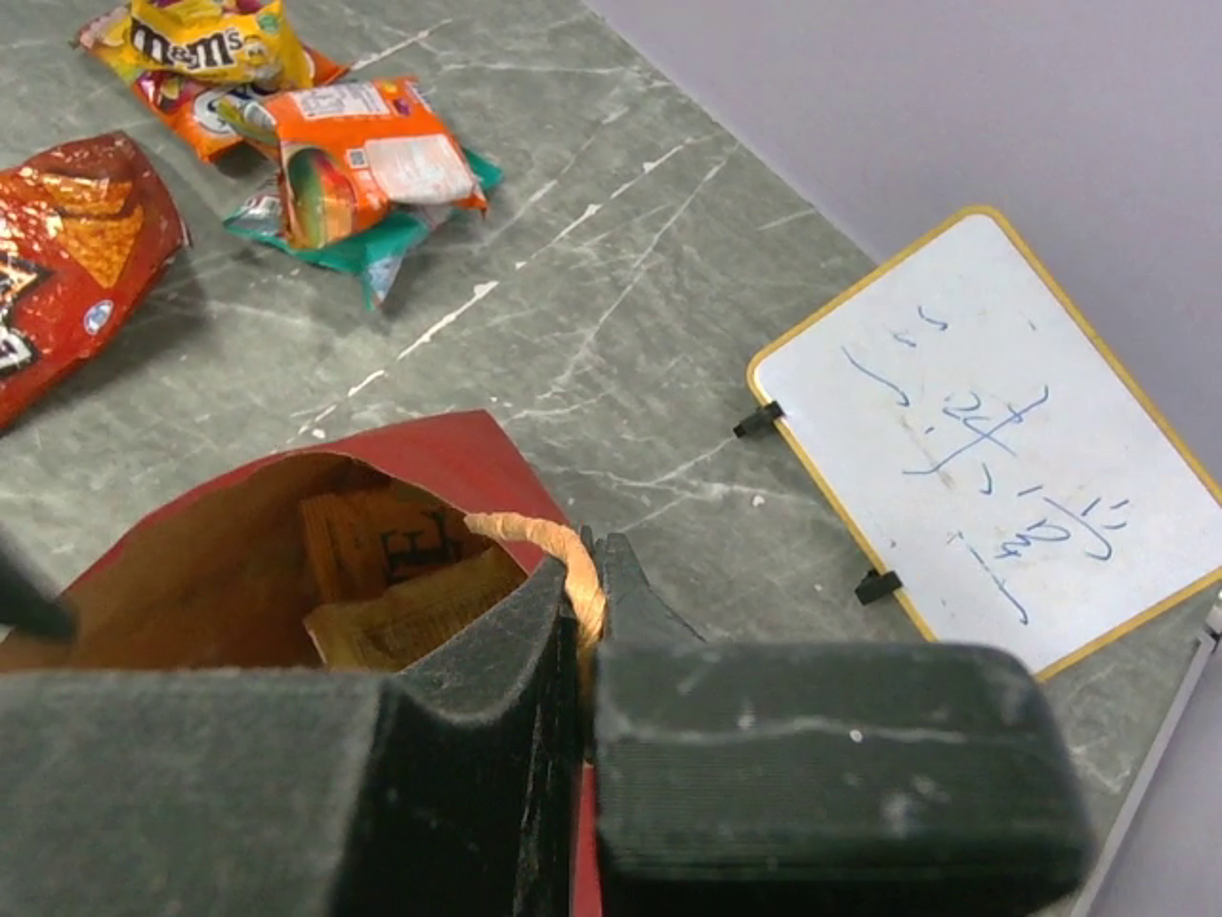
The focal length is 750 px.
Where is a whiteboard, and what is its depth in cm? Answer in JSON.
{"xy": [993, 440], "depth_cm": 52.0}
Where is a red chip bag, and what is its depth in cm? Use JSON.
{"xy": [58, 268], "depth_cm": 49.0}
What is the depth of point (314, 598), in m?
0.386
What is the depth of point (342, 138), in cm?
49.6
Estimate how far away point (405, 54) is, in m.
0.634
